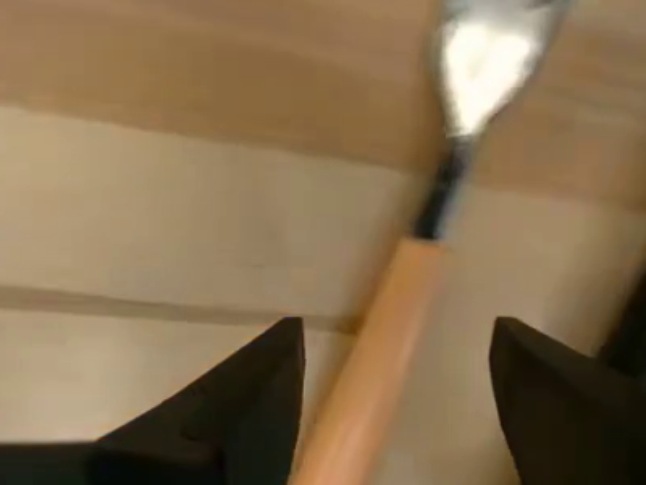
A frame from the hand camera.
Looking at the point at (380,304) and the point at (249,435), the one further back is the point at (380,304).
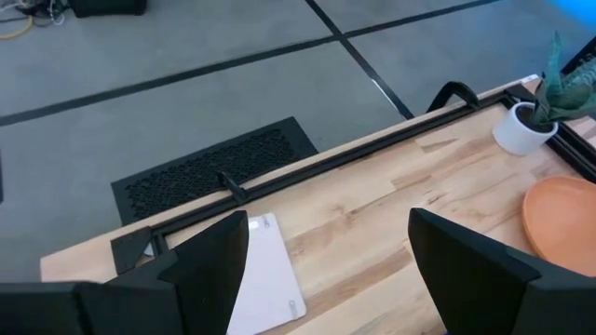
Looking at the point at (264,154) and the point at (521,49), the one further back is the point at (521,49).
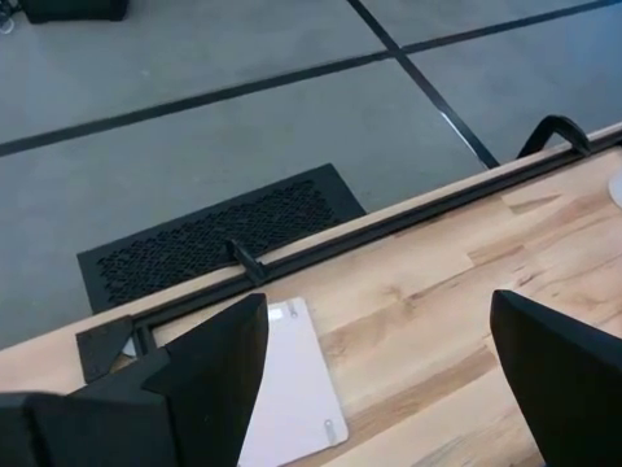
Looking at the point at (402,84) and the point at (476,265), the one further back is the point at (402,84).
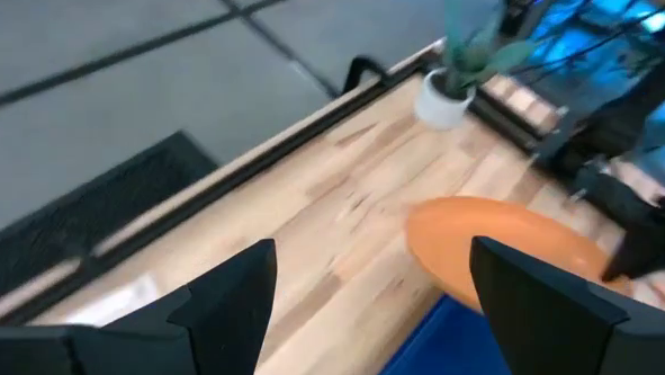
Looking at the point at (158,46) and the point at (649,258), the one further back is the point at (158,46).
